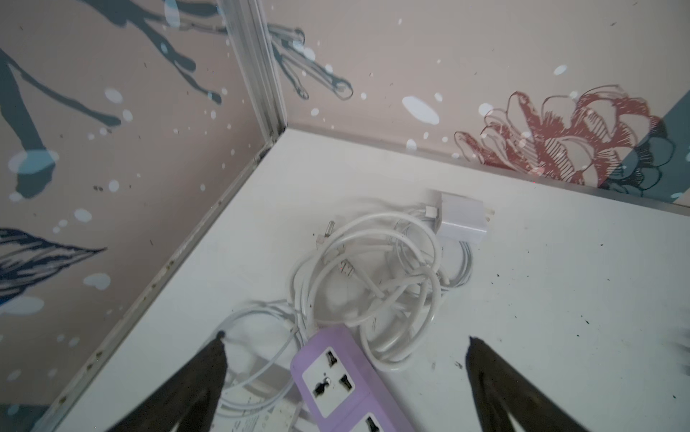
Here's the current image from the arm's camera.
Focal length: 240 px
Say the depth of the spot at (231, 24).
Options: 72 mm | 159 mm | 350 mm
350 mm
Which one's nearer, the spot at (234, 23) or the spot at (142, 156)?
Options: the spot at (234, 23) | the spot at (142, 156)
the spot at (142, 156)
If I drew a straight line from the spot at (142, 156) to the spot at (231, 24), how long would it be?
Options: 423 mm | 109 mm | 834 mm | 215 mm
215 mm
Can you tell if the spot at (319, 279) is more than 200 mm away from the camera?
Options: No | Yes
Yes
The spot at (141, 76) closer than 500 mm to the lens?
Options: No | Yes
Yes
